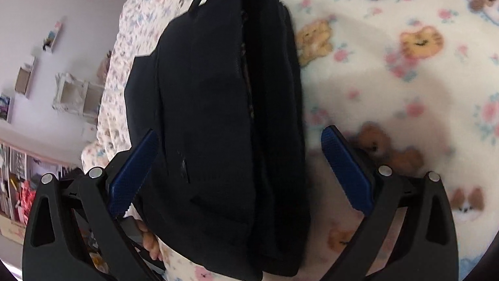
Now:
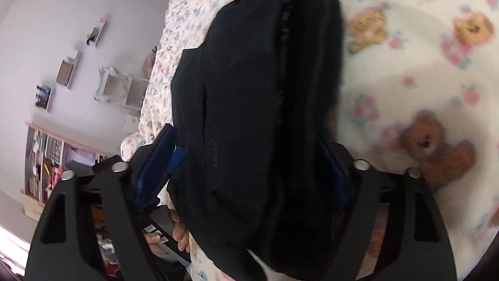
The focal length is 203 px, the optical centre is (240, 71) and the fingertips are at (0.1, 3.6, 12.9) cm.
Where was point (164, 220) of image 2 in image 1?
[132, 231]
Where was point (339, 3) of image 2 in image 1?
[289, 16]
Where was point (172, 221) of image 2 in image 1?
[140, 231]
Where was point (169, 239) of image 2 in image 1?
[140, 249]
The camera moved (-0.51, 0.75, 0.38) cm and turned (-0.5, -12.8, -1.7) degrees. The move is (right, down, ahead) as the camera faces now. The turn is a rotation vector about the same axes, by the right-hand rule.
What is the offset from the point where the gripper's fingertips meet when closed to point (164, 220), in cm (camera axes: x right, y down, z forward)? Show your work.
In image 1: (132, 231)
Lens distortion: too large to triangulate
Estimated depth ≈ 22.8 cm
Right of the camera ≈ -11.4 cm
Down from the camera ≈ 22.2 cm
Offset = (right, down, depth) - fingertips = (-11.4, 22.2, 22.8) - (0.1, 3.6, 12.9) = (-11.5, 18.6, 9.9) cm
Between the fingers? no
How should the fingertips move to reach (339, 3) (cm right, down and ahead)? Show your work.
In image 1: (289, 16)
Lens distortion: too large to triangulate
Estimated depth ≈ 12.2 cm
Right of the camera ≈ 6.8 cm
Down from the camera ≈ -4.7 cm
Offset = (right, down, depth) - fingertips = (6.8, -4.7, 12.2) - (0.1, 3.6, 12.9) = (6.7, -8.3, -0.7) cm
Between the fingers? no
